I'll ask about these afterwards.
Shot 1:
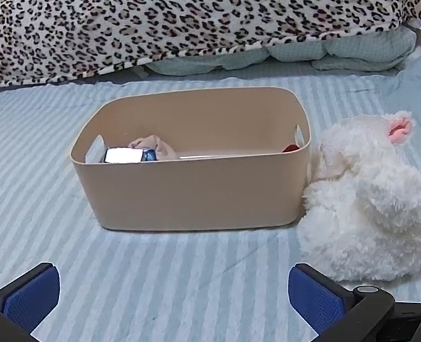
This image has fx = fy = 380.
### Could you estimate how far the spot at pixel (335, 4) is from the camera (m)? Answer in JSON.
{"answer_m": 0.762}

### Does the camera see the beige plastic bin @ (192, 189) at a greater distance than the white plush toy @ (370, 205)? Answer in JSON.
{"answer": true}

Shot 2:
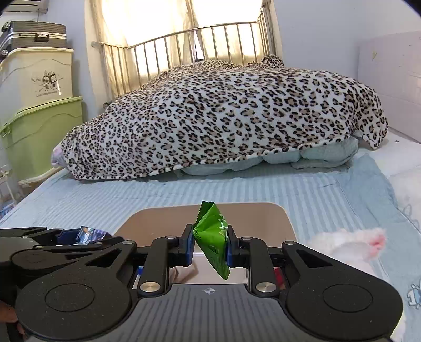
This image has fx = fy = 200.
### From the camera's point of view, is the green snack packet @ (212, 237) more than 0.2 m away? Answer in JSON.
{"answer": false}

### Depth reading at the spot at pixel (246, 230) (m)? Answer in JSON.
{"answer_m": 0.365}

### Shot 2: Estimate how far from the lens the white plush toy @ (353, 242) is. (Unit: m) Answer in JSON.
{"answer_m": 0.194}

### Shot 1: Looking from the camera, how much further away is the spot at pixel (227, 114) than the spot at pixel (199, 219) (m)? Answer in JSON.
{"answer_m": 0.131}

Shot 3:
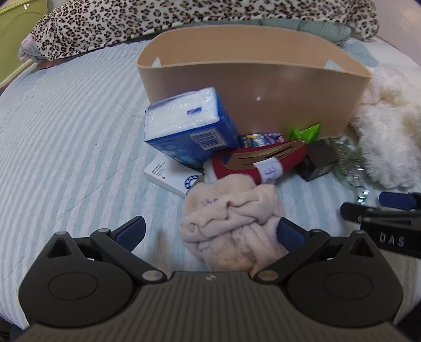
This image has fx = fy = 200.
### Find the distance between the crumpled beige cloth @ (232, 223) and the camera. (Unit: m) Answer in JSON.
{"answer_m": 0.123}

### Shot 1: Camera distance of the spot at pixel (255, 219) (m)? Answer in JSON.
{"answer_m": 0.461}

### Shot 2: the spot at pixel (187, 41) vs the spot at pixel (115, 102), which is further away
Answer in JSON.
{"answer": "spot at pixel (187, 41)"}

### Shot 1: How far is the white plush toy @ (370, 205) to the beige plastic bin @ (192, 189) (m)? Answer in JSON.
{"answer_m": 0.197}

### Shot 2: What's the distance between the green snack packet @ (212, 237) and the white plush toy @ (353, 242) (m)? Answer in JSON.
{"answer_m": 0.202}

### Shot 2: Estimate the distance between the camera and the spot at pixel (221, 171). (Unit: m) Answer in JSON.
{"answer_m": 0.710}

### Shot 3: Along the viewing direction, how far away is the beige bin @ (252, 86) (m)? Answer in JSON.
{"answer_m": 0.173}

